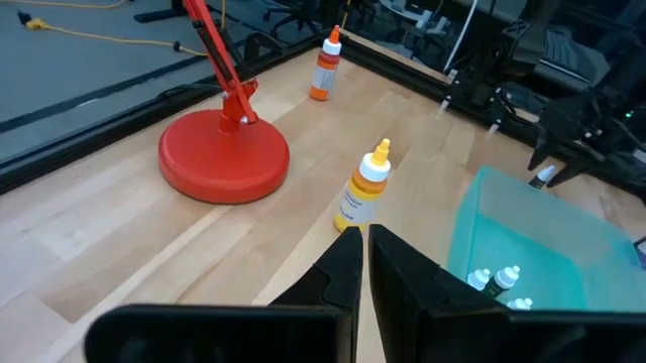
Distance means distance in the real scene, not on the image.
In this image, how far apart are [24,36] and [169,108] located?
2.473 m

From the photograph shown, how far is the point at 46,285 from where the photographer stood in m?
0.244

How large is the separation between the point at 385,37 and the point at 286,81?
295.1 centimetres

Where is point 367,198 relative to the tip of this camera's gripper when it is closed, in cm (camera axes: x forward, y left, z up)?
(21.6, -3.2, 0.6)

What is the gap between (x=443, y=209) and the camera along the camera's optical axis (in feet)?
1.424

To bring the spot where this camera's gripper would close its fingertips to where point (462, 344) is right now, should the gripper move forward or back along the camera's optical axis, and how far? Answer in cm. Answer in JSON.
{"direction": "back", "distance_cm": 6.9}

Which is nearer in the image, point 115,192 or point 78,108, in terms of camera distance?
point 115,192

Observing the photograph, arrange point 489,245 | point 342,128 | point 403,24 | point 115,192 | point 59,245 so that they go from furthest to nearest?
point 403,24 → point 342,128 → point 489,245 → point 115,192 → point 59,245

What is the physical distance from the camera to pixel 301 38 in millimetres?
700

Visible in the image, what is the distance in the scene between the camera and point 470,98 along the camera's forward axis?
0.655 meters

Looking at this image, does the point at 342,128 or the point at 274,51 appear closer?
the point at 342,128

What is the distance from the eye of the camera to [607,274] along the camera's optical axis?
37.6cm

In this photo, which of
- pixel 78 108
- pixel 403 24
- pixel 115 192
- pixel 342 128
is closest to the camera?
pixel 115 192

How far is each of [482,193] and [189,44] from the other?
8.690 feet

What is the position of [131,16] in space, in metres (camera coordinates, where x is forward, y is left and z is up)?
(2.594, 1.559, 1.353)

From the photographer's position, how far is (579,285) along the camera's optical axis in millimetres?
393

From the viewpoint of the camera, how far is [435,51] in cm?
296.4

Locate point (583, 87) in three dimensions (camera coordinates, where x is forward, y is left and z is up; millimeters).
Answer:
(833, -665, 252)

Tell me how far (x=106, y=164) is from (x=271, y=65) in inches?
13.85

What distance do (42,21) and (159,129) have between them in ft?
8.815

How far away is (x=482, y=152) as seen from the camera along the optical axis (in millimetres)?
575

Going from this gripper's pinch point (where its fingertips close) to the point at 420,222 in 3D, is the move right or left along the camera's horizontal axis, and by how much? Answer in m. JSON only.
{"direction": "right", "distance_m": 0.106}

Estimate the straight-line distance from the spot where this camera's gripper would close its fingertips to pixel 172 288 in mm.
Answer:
218

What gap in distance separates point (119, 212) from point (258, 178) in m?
0.135

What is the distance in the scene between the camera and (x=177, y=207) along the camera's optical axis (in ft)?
1.072

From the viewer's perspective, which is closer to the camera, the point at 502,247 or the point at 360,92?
the point at 502,247

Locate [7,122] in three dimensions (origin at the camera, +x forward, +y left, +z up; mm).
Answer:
(1509, 1483, 292)
